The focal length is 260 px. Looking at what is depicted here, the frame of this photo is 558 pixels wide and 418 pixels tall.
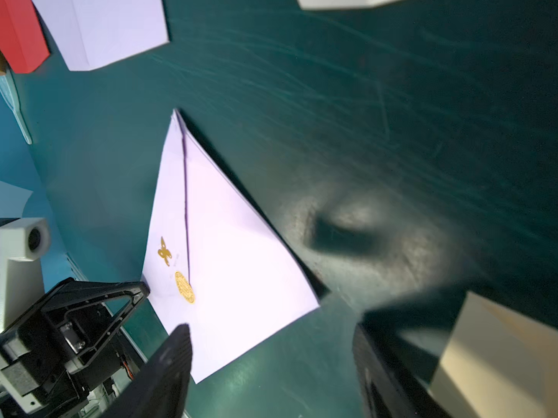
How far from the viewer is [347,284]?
0.319 feet

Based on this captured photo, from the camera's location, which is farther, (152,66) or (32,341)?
(32,341)

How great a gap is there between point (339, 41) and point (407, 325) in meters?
0.084

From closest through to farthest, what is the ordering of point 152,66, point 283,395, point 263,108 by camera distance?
1. point 263,108
2. point 152,66
3. point 283,395

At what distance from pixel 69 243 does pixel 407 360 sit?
0.640m

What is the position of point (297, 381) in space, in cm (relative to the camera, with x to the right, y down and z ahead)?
(1.0, 8.4, 14.0)

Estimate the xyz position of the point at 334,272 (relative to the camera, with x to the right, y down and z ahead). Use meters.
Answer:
(0.020, 0.022, 0.099)

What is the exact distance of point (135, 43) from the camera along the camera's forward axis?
4.99 inches

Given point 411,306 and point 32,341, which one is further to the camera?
point 32,341

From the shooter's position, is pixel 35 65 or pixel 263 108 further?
pixel 35 65

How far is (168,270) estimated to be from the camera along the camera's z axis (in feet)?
0.679

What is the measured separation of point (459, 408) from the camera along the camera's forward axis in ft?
0.283

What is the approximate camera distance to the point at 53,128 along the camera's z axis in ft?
1.006

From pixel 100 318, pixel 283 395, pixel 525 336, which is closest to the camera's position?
pixel 525 336

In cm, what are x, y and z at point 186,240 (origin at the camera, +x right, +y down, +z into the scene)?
(-6.0, 1.8, 16.6)

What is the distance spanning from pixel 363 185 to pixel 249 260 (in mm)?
72

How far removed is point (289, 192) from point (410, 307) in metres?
0.053

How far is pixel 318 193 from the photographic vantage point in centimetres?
9.1

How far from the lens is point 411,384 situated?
0.237 ft

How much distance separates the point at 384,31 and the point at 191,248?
0.483 ft

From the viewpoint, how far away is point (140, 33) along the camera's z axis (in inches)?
4.81

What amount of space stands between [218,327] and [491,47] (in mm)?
186

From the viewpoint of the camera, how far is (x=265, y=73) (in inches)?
3.43
